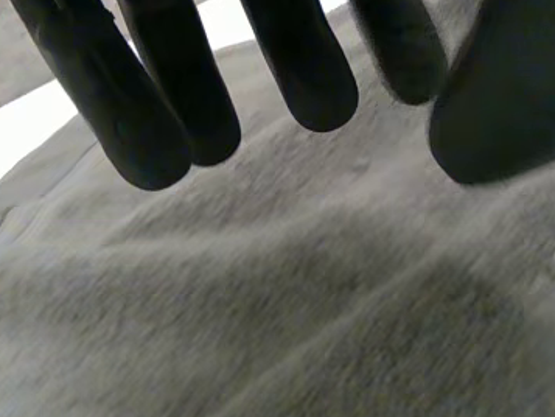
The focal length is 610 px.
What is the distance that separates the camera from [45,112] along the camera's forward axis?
58.3 cm

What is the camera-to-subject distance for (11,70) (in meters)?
0.665

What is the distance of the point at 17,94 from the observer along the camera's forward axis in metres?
0.672

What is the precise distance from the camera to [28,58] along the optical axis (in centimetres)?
67.2
